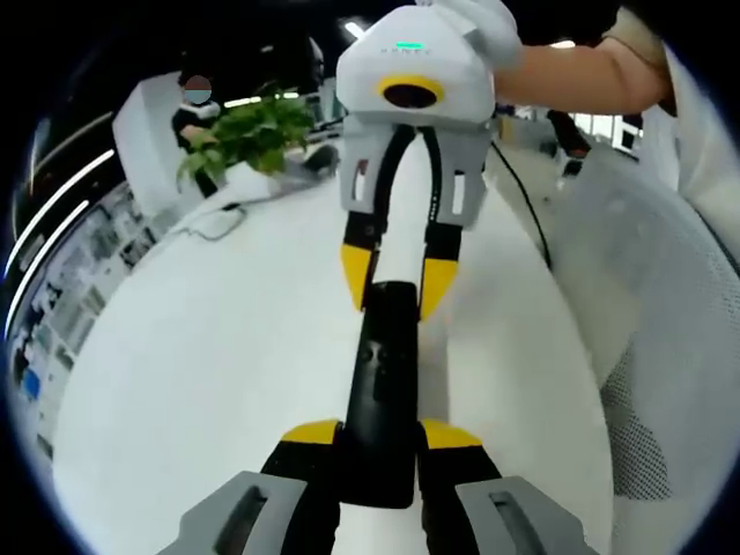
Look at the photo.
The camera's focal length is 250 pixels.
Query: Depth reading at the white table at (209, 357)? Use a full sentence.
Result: The range from the camera to the white table at (209, 357) is 22.4 centimetres.
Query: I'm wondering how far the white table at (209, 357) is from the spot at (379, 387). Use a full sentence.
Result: A straight line from the spot at (379, 387) to the white table at (209, 357) would be 22.2 centimetres long.
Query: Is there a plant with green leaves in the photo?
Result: Yes, there is.
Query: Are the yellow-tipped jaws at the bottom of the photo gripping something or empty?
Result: They are gripping a long black object.
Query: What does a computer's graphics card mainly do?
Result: It processes and renders the images shown on the screen.
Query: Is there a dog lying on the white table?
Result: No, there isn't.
